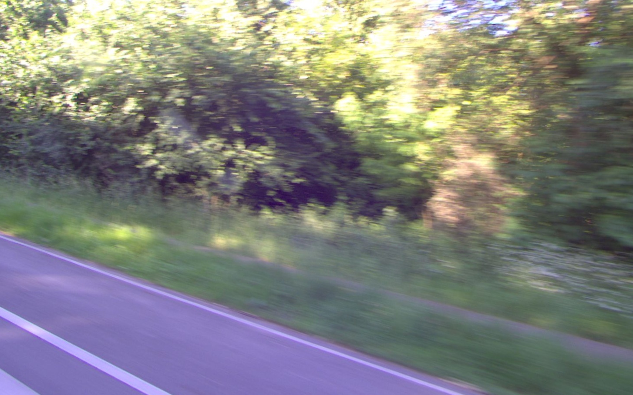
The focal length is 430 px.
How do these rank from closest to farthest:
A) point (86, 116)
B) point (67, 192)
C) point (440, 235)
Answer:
1. point (440, 235)
2. point (67, 192)
3. point (86, 116)

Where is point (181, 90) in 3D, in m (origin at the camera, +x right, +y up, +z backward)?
(-3.67, 2.81, -11.31)

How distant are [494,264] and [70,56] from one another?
14876 millimetres

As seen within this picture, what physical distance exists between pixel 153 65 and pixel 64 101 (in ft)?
23.7

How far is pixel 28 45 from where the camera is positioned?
574 inches

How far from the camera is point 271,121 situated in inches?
494

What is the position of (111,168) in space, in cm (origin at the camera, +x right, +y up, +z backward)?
(-746, 100, -1502)

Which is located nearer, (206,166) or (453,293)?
(453,293)

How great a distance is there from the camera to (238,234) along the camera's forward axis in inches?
429

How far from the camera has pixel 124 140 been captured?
1425 centimetres

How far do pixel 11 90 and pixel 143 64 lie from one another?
8864 millimetres

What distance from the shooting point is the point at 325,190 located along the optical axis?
1548 cm

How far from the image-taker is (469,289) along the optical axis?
27.2 ft

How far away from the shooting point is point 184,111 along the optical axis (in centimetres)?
1229

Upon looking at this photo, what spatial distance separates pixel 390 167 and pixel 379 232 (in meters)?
1.70

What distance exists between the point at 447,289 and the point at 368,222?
4.72 meters

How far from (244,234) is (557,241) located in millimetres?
6907

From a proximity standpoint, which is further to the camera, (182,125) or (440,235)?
(182,125)

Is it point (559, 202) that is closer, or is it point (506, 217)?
point (559, 202)

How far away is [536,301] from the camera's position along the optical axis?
753 cm

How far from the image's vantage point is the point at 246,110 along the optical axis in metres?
11.4

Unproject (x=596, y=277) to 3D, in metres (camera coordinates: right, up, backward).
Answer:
(5.29, -1.46, -8.72)

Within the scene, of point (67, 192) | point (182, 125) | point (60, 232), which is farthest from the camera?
point (67, 192)
